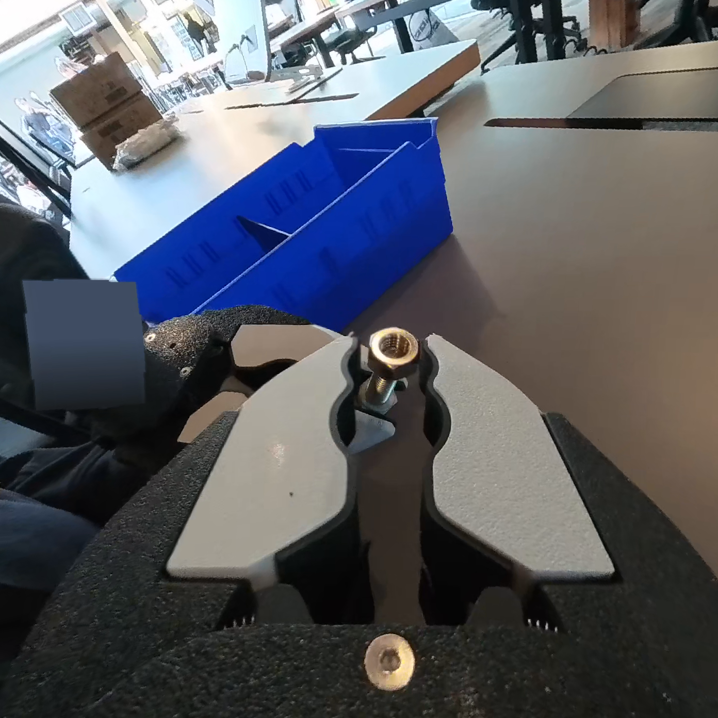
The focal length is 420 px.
The depth of the nut at (393, 347) is 14 cm.
Of the blue bin at (366, 245) and point (128, 189), nearest the camera position is the blue bin at (366, 245).
With point (3, 276) set to zero depth, point (438, 54) sits at 56 cm.
Comparing how far point (84, 454) and point (524, 58) are from the camera, the nearer is point (84, 454).
The straight-line distance between the blue bin at (366, 245) and point (438, 54) is 58 cm.
